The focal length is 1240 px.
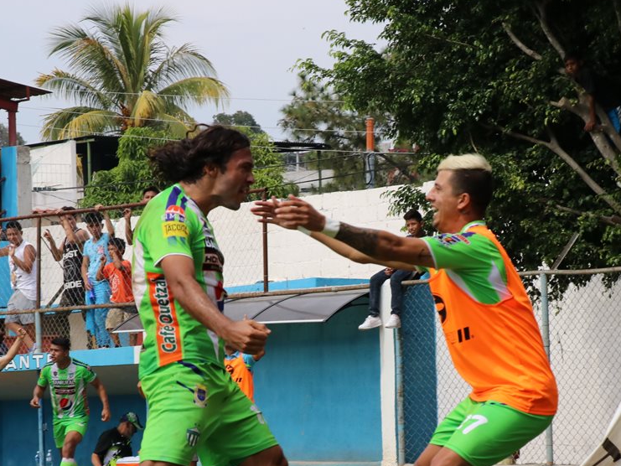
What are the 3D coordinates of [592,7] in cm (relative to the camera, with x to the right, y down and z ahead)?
(345, -276, 1515)

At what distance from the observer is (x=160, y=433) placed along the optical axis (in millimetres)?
5011

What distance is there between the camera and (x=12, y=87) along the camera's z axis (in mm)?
28365

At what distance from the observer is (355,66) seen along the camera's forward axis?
17247 millimetres

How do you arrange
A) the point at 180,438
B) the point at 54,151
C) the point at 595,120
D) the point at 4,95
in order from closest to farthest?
the point at 180,438
the point at 595,120
the point at 4,95
the point at 54,151

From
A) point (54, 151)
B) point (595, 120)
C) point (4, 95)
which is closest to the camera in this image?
point (595, 120)

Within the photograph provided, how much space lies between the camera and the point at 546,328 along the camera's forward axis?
13.6 m

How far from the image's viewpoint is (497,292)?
5.47 meters

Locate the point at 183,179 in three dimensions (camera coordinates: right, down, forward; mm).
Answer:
(-562, -236, 5552)

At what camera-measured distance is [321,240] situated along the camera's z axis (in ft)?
17.2

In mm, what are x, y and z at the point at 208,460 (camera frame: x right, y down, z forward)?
(-441, 981, 5338)

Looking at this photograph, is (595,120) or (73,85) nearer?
(595,120)

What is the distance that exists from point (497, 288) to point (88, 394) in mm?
18454

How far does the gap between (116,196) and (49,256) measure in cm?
1050

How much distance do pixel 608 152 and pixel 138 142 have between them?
2577 cm

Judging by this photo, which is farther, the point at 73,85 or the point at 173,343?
the point at 73,85

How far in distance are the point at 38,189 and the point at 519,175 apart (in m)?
26.1

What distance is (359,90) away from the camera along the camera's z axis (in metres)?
17.4

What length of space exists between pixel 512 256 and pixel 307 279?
7035 mm

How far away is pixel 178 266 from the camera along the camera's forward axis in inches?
202

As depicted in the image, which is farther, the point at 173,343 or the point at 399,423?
the point at 399,423

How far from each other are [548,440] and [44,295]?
1544cm

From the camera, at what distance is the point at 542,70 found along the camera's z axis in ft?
51.0
